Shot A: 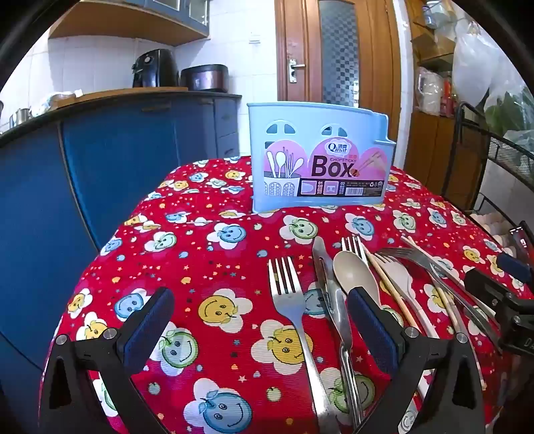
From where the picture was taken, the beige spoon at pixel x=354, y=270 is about 157 millimetres away.
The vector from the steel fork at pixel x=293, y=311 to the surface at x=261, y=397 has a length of 67 millimetres.
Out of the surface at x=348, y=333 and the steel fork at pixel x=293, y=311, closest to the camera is the surface at x=348, y=333.
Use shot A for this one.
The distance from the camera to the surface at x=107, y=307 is 128 millimetres.
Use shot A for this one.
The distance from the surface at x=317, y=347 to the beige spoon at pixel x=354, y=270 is 72 millimetres.
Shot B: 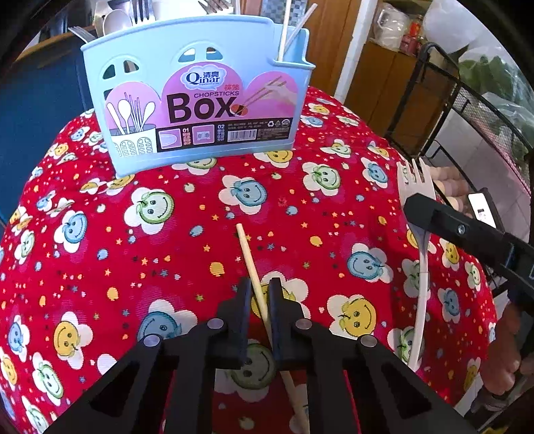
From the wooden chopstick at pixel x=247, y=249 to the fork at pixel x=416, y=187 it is 119 millimetres.
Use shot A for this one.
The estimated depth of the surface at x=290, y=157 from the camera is 223 millimetres.
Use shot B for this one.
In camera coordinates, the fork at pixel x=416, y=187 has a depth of 109 millimetres.
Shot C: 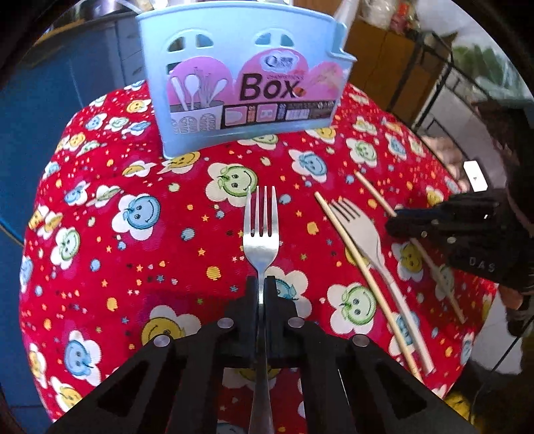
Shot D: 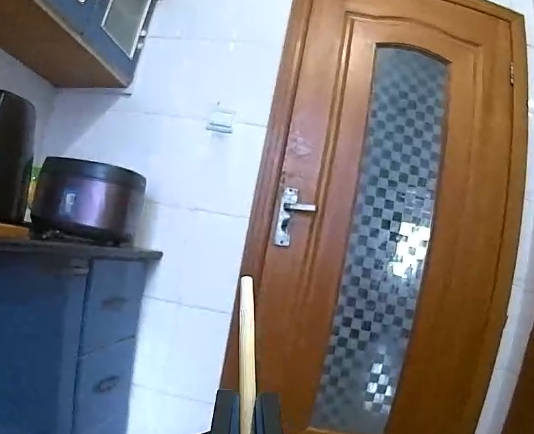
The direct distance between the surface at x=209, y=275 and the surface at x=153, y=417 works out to 518 millimetres.
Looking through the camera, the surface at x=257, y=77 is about 1353 millimetres away.
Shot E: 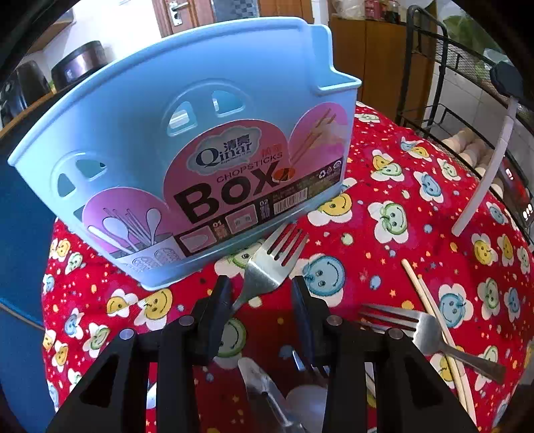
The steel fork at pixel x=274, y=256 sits 129 millimetres from the camera.
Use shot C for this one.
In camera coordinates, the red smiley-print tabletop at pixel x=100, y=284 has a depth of 105 millimetres.
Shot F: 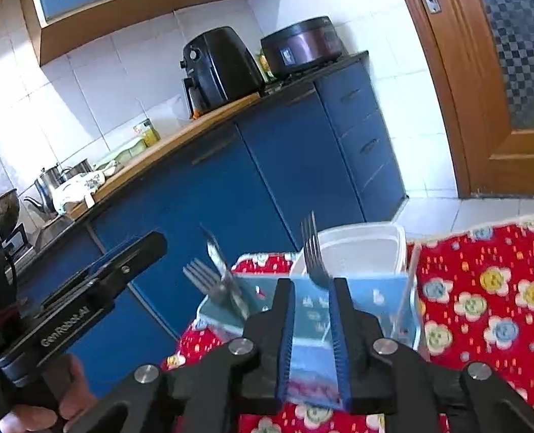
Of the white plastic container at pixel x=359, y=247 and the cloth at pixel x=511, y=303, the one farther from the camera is the white plastic container.
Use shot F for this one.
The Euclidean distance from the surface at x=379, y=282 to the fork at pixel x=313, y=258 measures 57 millimetres.
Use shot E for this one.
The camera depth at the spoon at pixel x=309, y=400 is 77 millimetres.
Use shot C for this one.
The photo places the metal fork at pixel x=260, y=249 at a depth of 133 millimetres.
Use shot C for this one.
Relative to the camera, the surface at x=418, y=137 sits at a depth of 329 millimetres.
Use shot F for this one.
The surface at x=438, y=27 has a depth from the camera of 909 millimetres.
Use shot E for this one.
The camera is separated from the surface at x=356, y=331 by 66 millimetres.
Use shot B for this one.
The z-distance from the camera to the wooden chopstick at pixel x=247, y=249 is 131 millimetres.
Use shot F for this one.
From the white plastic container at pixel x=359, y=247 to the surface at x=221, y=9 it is 1458 millimetres.
